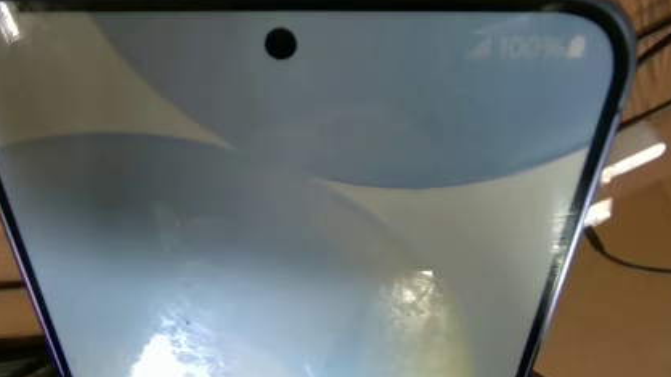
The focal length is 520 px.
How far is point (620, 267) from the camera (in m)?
0.782
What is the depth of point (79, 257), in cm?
7.4
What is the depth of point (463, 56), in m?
0.058
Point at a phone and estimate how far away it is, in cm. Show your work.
Position in the image: (292, 156)
Edges: (10, 236), (577, 236)
Size in the image = 577 - 10 = 567 px
Real size ≈ 7.8 cm
Depth = focal length × real size / size in the image = 520 × 7.8 / 567 = 7.2 cm
